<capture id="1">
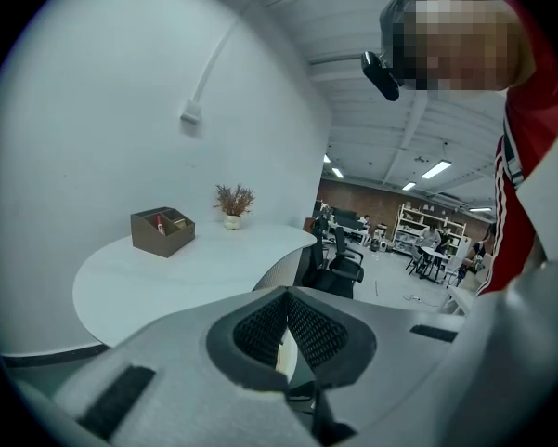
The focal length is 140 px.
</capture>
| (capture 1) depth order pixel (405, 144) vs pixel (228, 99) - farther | pixel (405, 144) |
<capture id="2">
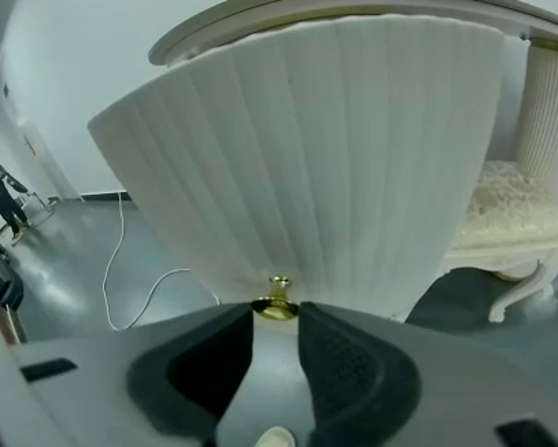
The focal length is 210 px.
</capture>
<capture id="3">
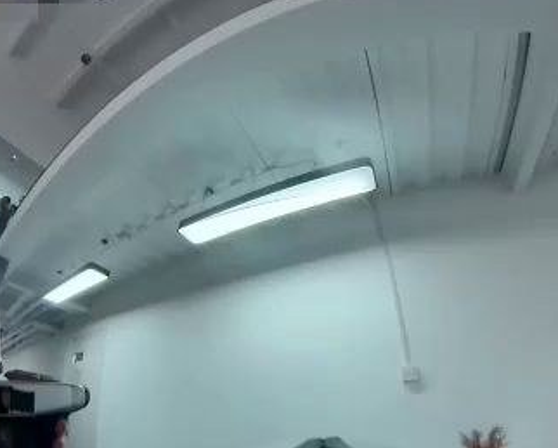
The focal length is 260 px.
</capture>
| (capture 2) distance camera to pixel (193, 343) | 0.07 m |
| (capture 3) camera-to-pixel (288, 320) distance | 1.69 m |
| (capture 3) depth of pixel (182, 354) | 1.94 m |
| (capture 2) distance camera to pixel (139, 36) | 0.63 m |
